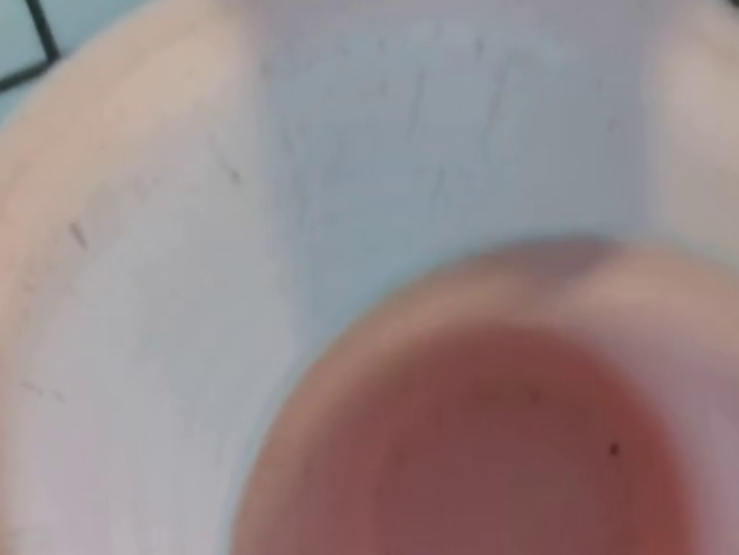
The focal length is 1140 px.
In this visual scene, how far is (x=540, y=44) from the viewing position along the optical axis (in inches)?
8.59

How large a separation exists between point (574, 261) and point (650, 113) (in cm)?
3.1

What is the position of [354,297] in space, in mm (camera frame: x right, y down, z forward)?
(-3, 4, 220)

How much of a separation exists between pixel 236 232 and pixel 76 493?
5.9 centimetres

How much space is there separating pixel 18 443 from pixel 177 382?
33 mm

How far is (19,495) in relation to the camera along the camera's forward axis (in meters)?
0.219

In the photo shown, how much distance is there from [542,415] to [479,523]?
2.4 centimetres

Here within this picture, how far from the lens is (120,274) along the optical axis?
0.732ft

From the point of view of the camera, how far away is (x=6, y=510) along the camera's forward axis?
21.9cm

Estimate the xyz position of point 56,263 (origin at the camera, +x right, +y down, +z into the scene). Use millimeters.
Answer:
(-61, -3, 223)

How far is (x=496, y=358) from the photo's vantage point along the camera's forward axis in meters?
0.220

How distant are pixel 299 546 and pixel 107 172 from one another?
0.081m

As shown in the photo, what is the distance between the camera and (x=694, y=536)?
215mm

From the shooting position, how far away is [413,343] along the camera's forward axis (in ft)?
0.724

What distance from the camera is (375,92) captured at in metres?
0.220

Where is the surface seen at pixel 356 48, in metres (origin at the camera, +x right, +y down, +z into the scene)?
(-0.003, -0.043, 0.220)

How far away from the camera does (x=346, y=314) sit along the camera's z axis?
0.722 feet

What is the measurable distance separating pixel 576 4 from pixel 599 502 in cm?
9.3
